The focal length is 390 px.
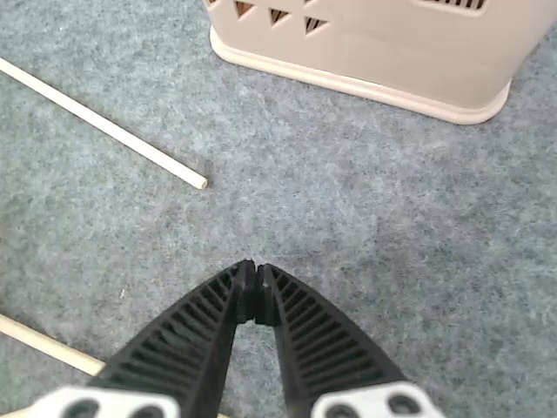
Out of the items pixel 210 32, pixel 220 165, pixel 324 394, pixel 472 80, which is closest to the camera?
pixel 324 394

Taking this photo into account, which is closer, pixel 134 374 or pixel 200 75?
pixel 134 374

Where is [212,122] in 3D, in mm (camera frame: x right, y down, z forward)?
(-36, -42, 188)

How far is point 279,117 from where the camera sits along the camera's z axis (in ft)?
0.61

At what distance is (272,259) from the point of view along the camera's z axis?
16.3 centimetres

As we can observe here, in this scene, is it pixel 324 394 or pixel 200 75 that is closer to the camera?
pixel 324 394

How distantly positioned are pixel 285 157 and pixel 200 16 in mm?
98

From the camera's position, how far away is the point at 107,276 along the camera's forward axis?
16.7 centimetres

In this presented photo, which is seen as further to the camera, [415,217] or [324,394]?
[415,217]

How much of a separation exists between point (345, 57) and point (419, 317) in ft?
0.36

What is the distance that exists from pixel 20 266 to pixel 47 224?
0.068 ft

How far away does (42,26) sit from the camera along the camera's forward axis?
22.0 centimetres

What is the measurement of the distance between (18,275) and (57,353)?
0.04m

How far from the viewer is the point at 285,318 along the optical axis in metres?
0.10

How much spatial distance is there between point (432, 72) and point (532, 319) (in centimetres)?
10.2

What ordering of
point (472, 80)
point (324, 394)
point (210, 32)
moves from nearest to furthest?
point (324, 394) → point (472, 80) → point (210, 32)

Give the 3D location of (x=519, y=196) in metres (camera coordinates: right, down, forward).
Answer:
(0.096, -0.005, 0.163)

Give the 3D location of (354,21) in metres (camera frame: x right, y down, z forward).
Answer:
(0.026, -0.071, 0.149)

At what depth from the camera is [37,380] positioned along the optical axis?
15.5 centimetres

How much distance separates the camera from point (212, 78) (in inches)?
7.76

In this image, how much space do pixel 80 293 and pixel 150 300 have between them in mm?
31

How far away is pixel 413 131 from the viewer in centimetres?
17.7

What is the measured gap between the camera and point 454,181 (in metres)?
0.17
